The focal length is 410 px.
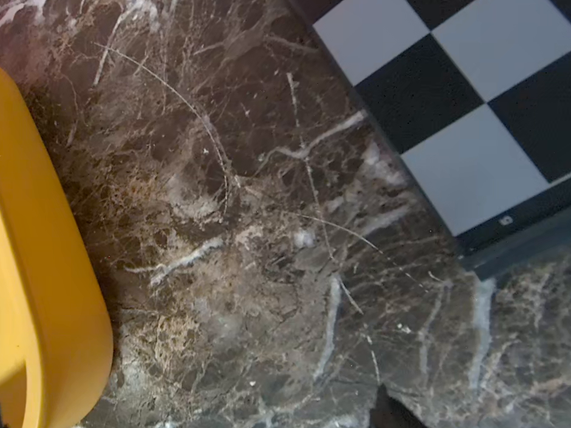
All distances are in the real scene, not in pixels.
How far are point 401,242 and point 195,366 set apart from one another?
4.34 inches

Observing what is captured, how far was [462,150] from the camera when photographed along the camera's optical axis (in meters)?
0.145

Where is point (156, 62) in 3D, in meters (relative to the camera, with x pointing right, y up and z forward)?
(-0.072, 0.080, 0.215)

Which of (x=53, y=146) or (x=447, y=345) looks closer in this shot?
(x=447, y=345)

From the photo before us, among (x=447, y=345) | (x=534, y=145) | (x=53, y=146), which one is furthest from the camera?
(x=53, y=146)

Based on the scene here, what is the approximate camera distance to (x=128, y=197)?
0.217 metres

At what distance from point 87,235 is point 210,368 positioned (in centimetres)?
10.0

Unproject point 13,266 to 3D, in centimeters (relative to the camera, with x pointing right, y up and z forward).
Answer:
(-11.0, -2.1, 14.6)

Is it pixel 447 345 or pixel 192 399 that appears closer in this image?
pixel 447 345

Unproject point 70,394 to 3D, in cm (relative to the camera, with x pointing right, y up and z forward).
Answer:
(-9.4, -7.4, 16.6)

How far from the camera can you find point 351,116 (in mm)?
190

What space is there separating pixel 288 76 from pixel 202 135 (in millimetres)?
51

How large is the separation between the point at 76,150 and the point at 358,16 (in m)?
0.172

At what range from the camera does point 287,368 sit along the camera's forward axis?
19.4 cm

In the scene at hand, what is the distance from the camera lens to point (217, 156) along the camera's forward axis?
0.205 meters

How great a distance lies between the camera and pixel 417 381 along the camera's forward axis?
0.596 ft

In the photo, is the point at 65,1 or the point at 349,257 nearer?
the point at 349,257

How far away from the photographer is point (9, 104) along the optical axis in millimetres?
203

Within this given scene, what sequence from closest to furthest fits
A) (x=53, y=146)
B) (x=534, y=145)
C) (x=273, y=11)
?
(x=534, y=145)
(x=273, y=11)
(x=53, y=146)

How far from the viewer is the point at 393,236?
0.607 feet

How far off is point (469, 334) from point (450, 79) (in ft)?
0.292

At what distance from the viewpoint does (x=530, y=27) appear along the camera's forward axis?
0.141 m

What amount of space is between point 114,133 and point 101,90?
2.9 centimetres
